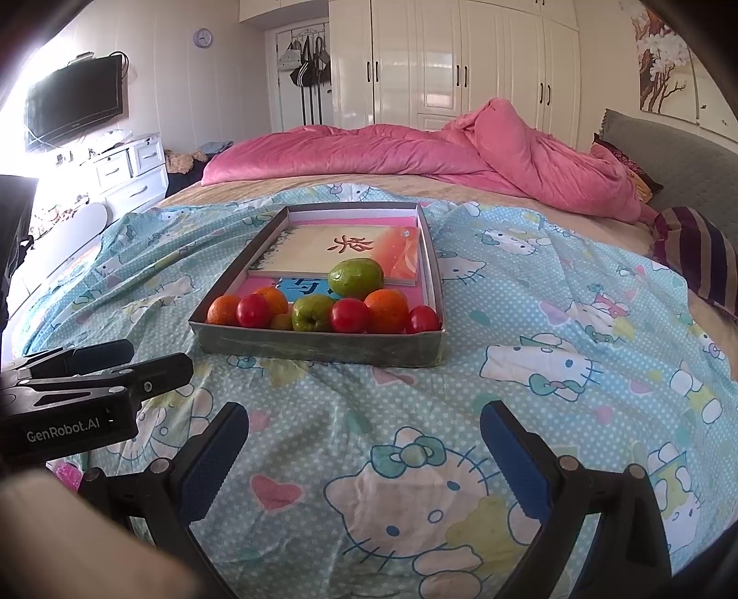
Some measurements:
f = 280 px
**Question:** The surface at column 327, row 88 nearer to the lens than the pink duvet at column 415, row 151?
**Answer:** no

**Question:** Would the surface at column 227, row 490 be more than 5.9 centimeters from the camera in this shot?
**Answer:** yes

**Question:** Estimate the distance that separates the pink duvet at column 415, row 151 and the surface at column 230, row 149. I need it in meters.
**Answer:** 0.708 meters

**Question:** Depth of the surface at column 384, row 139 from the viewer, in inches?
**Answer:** 28.5 inches

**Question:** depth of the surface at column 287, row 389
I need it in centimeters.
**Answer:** 21.3 centimeters

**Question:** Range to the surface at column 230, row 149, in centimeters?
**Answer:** 84.6 centimeters

